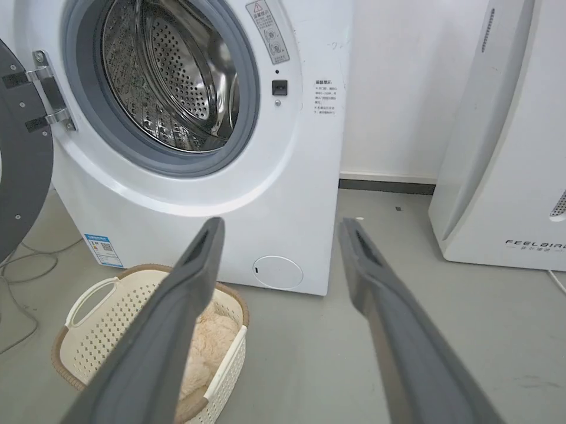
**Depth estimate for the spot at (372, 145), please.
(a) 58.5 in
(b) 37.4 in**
b

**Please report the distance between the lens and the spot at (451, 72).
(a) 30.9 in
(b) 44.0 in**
a

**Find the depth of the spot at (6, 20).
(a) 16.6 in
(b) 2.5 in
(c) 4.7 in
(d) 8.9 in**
a

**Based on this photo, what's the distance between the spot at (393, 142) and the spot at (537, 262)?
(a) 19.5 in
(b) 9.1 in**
a

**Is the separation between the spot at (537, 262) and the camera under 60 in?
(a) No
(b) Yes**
b

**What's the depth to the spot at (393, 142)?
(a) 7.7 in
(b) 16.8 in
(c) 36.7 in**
c

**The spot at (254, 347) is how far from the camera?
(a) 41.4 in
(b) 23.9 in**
b

